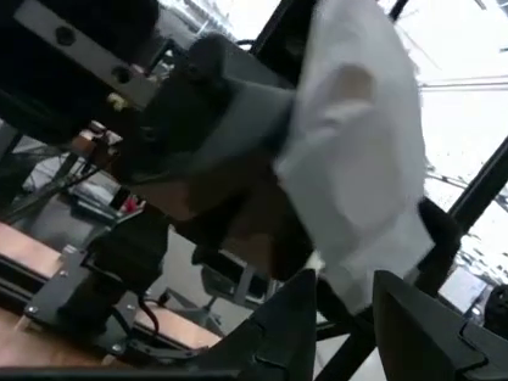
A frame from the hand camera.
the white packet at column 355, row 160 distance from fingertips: 0.048 meters
